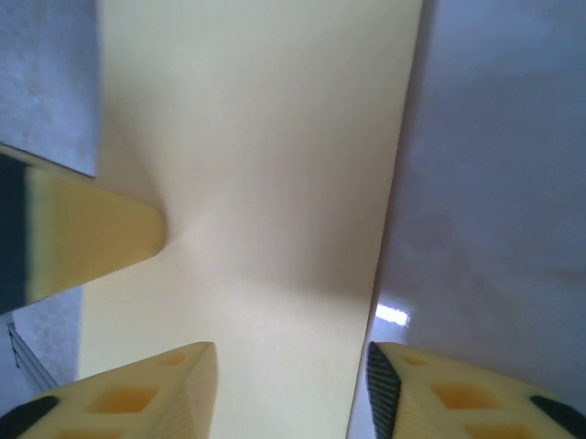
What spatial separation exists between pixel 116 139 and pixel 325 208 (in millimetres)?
135

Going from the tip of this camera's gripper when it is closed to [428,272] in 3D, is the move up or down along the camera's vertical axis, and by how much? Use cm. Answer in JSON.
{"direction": "up", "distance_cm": 2.3}

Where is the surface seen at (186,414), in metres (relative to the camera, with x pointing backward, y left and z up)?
(-0.074, 0.022, -0.040)

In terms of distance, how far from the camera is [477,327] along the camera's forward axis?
84 mm

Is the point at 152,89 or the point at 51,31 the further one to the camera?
the point at 51,31

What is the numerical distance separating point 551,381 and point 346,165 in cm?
6.8

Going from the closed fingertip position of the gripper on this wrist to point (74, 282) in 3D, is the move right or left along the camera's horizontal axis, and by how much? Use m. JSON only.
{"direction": "left", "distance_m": 0.061}

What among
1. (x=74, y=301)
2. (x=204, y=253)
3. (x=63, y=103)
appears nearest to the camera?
(x=204, y=253)

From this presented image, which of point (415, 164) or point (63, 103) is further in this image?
point (63, 103)

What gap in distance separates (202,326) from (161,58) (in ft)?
0.39

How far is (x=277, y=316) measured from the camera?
0.428 ft

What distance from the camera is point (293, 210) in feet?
0.38

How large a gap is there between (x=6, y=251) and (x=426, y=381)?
0.329 ft

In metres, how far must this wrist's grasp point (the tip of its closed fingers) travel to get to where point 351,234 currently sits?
0.04

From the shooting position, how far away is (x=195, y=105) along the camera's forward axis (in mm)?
138

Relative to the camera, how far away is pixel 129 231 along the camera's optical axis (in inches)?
4.69

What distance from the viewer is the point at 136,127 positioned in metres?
0.17

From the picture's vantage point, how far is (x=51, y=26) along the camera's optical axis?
0.21 meters

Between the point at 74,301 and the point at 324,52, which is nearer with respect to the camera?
the point at 324,52

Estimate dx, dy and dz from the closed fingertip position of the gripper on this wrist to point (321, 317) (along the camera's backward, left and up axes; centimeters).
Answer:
(-2.3, -0.9, 0.5)

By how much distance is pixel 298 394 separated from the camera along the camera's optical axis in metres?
0.13

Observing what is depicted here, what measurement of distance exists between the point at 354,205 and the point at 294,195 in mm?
22

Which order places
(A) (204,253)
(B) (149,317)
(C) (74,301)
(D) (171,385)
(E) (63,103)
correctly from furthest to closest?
1. (C) (74,301)
2. (E) (63,103)
3. (B) (149,317)
4. (A) (204,253)
5. (D) (171,385)

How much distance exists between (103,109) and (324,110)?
145mm

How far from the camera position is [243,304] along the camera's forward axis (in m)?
0.14

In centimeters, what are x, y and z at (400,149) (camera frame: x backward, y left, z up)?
(-8.8, -2.6, 1.8)

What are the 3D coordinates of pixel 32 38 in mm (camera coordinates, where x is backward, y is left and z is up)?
(-241, 176, 125)
